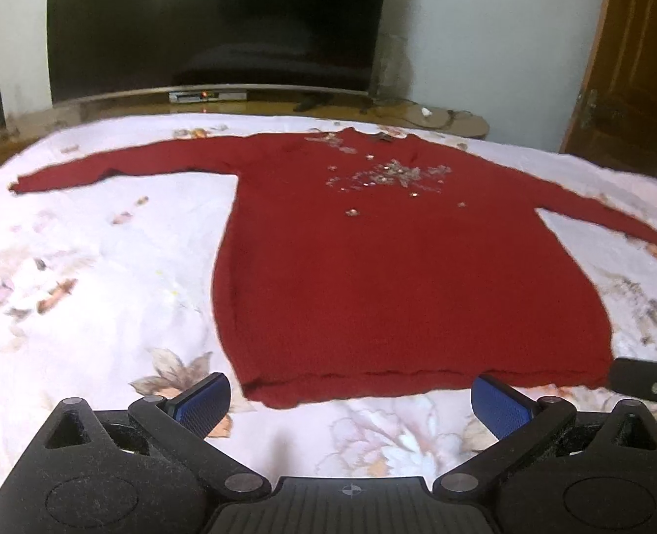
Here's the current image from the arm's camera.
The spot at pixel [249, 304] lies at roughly 287 mm from the camera.
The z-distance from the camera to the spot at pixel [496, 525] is 45 mm.
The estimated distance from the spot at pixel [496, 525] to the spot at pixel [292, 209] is 386 mm.
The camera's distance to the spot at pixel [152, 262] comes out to 327 mm.
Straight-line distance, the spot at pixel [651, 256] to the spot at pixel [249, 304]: 670 mm.
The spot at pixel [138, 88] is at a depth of 1041 mm.
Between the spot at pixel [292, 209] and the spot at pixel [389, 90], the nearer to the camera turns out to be the spot at pixel [292, 209].
